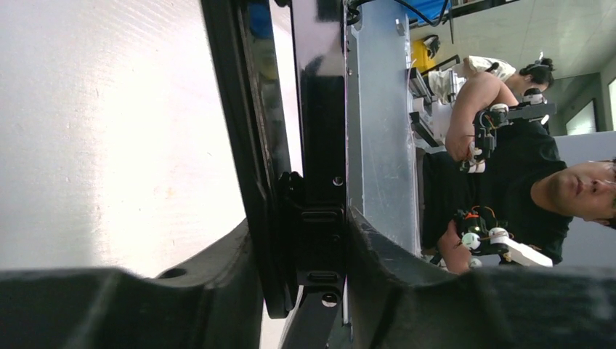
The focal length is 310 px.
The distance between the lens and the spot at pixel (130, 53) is seventeen centimetres.
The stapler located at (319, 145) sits ten centimetres from the camera.
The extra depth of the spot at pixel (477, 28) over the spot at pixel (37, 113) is three hundred fifty-nine centimetres.
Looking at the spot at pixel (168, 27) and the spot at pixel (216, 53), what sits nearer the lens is the spot at pixel (216, 53).
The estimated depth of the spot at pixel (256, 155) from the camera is nine centimetres.
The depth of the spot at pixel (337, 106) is nine centimetres.
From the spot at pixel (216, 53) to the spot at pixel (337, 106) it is four centimetres.
